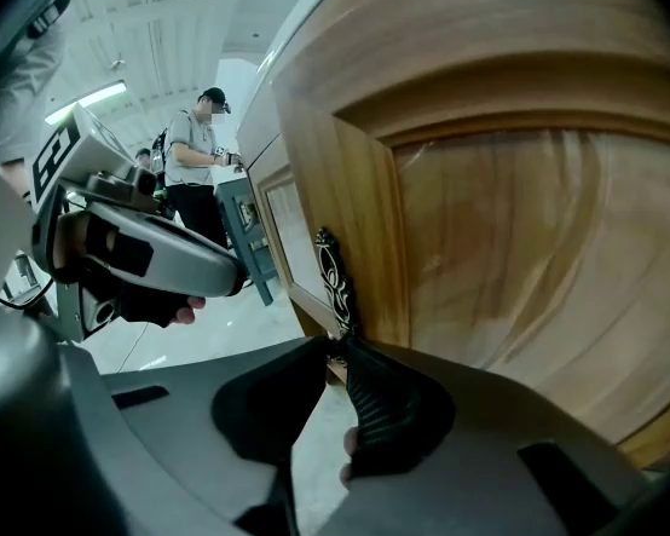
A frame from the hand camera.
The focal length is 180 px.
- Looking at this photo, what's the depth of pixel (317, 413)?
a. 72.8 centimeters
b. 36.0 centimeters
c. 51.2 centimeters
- c.
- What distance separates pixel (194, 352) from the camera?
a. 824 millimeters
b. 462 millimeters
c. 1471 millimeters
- a.
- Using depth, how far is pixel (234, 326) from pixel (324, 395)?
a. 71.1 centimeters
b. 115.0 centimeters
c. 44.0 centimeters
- a.
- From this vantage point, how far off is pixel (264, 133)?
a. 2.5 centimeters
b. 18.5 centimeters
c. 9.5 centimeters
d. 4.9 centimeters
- b.
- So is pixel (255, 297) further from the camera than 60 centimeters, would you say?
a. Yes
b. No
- a.
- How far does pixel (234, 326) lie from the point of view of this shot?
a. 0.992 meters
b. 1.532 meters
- a.
